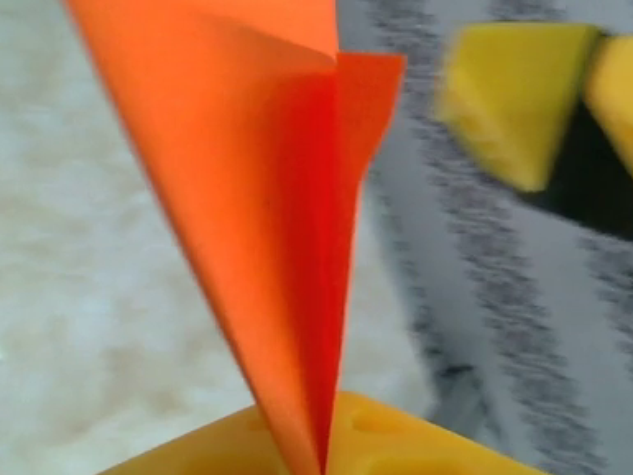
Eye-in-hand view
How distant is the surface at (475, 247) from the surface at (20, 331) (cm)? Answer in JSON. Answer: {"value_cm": 53.3}
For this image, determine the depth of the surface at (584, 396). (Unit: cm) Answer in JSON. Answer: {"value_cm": 72.9}
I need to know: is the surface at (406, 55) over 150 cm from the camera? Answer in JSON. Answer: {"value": false}
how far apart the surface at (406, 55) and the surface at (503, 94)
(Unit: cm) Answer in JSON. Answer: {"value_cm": 56.8}
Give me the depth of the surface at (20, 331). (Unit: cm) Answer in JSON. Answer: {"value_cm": 33.4}
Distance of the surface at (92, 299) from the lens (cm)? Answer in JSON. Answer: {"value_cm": 37.5}
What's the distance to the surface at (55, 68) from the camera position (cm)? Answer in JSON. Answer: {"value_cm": 39.6}
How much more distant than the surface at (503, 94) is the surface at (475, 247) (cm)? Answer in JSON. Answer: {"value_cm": 56.5}
